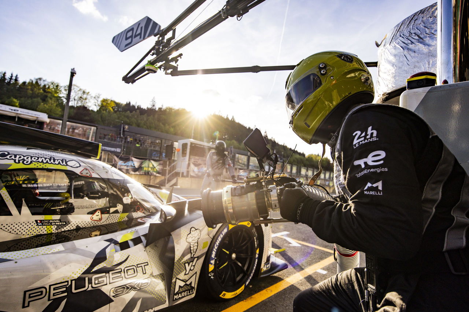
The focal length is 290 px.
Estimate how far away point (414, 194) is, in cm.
64.6
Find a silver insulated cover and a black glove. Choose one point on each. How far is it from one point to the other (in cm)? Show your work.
Silver insulated cover: at (406, 53), depth ≈ 127.5 cm
Black glove: at (296, 205), depth ≈ 80.1 cm
Offset across the image ≈ 84.1 cm
Depth offset = 127.5 - 80.1 = 47.4 cm
Total distance = sqrt(offset across the image^2 + depth offset^2) = sqrt(84.1^2 + 47.4^2) = 96.5 cm
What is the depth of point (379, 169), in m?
0.660
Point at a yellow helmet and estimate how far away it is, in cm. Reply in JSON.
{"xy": [325, 93], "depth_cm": 95.6}
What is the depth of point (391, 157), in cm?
65.6
